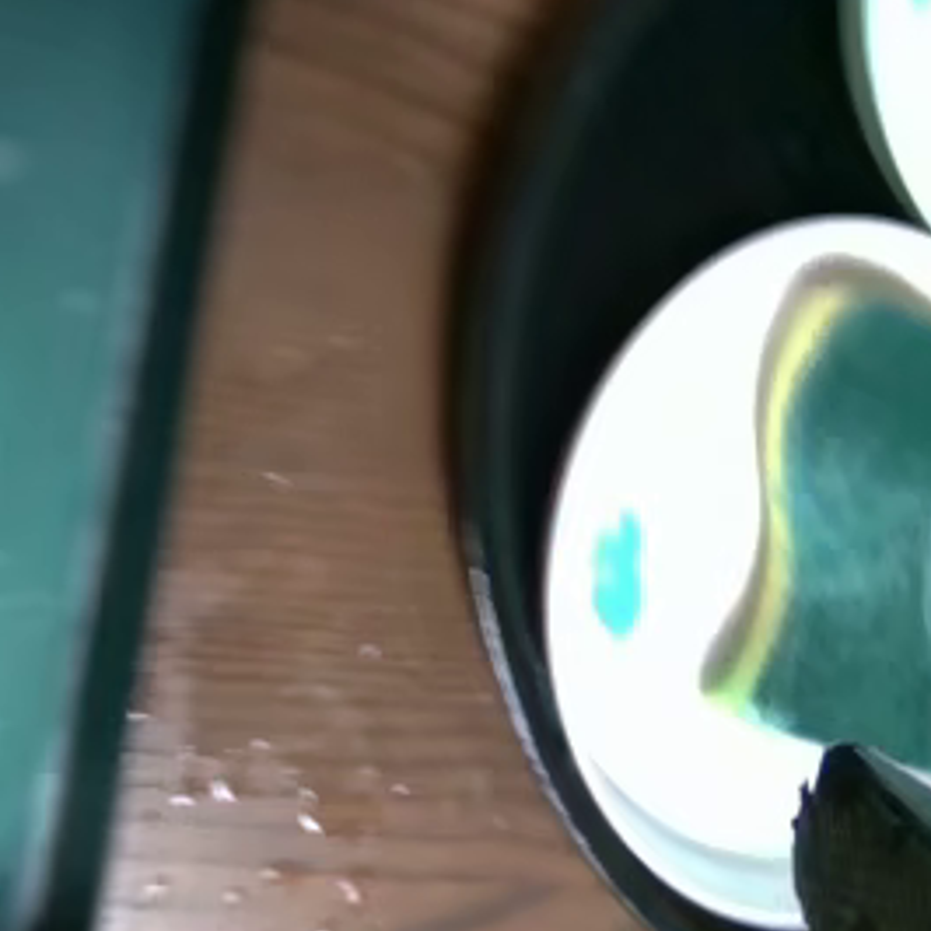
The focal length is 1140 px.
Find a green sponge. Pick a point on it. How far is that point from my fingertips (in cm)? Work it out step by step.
Where the fingertips would meet: pixel (379, 800), depth ≈ 9.5 cm
Green sponge: pixel (838, 652), depth ≈ 29.9 cm
Ahead = object depth − fingertip depth = 29.9 − 9.5 = 20.4 cm
Right of the fingertips ≈ 11.9 cm
Down from the fingertips ≈ 3.3 cm
Distance = √(ahead² + right² + down²) = √(20.4² + 11.9² + 3.3²) = 23.8 cm
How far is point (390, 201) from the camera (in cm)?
27.1
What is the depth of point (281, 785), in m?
0.268
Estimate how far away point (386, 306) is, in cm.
27.2
